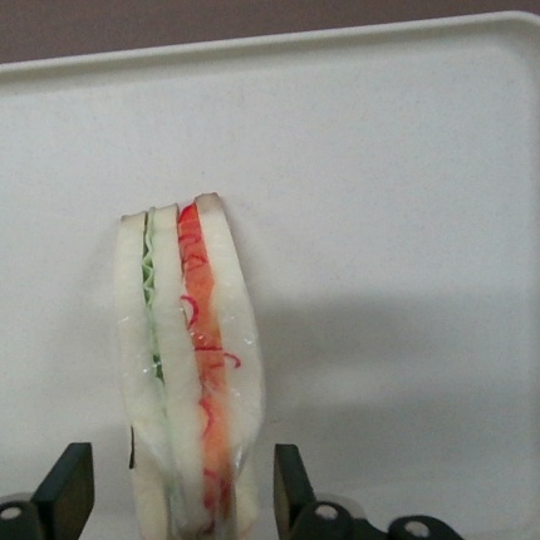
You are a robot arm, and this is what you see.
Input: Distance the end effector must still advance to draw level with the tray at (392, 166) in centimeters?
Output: Around 7.6 cm
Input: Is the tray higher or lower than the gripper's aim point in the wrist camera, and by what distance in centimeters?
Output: 10.6 cm up
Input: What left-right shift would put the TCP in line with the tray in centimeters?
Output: 9.0 cm to the right
